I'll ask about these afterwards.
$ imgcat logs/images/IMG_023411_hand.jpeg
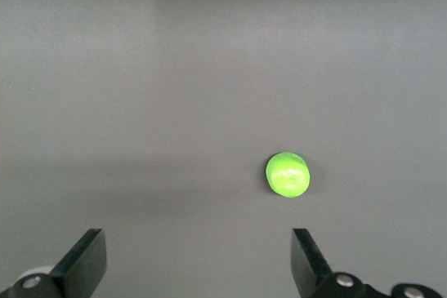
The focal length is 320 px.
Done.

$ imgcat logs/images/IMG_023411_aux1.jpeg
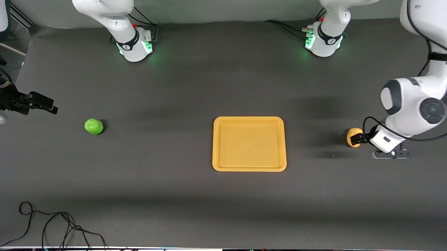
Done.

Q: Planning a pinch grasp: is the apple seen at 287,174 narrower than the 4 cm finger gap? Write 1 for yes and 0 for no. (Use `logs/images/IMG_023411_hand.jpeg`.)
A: 0
